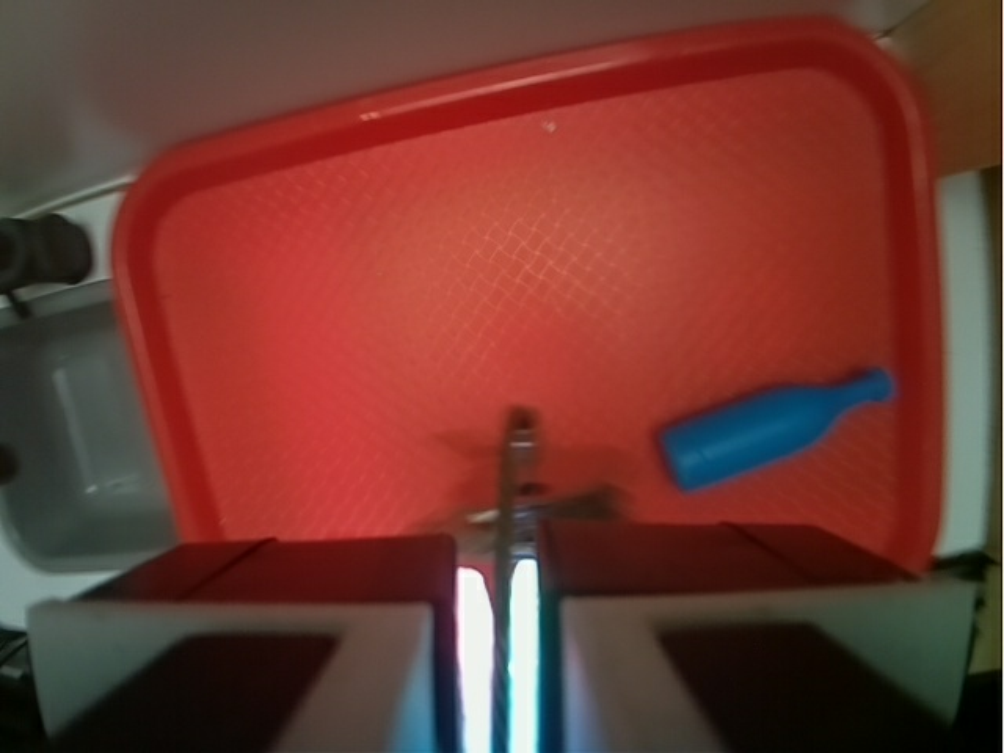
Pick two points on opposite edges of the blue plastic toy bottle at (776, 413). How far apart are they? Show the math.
True span ≈ 3.2 cm
Opposite edges: (768, 390), (791, 454)
Span in pixels = √((791 - 768)² + (454 - 390)²) = 68 px
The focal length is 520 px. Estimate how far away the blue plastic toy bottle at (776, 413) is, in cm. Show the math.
Distance = focal length × true span / span in pixels = 520 × 3.2 / 68 = 24.5 cm
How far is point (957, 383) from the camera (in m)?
0.26
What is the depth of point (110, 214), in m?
0.28
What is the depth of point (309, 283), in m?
0.27
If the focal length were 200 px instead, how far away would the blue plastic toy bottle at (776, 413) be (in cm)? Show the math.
Distance = focal length × true span / span in pixels = 200 × 3.2 / 68 = 9.4 cm
